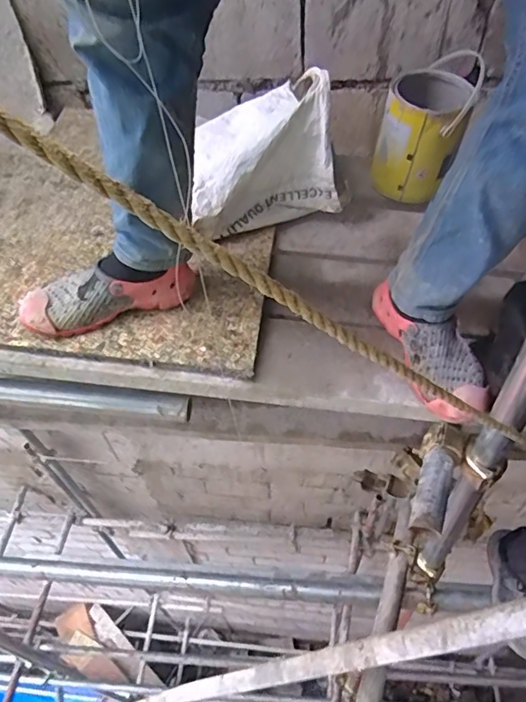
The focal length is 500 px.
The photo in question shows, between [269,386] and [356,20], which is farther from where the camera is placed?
[356,20]

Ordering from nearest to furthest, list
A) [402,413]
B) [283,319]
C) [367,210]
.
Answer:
[402,413] < [283,319] < [367,210]

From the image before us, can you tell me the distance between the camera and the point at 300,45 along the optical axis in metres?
1.152

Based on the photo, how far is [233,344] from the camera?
2.674 ft

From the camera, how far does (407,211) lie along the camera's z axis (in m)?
1.046

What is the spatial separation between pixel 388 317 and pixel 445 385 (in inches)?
5.73

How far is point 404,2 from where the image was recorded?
106.0 cm

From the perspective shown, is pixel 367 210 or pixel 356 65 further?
pixel 356 65

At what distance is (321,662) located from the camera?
0.911m

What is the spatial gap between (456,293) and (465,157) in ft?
0.628

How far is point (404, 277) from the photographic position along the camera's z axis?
751mm

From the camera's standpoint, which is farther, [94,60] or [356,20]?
[356,20]

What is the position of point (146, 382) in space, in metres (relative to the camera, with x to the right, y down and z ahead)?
(-0.187, 0.051, 0.808)

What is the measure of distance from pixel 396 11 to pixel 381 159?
1.107 ft

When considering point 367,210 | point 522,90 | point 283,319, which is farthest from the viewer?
point 367,210

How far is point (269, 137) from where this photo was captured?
2.884ft

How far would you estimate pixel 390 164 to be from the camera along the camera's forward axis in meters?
1.026

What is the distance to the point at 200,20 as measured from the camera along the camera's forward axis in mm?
538

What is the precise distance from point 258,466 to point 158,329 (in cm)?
214.7

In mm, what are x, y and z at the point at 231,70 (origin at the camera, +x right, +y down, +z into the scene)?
(-74, -667, 1203)

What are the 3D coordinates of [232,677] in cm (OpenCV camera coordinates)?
(-7.2, 76.5, 118.2)

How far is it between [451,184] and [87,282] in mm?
548

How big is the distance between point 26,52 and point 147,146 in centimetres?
85.5
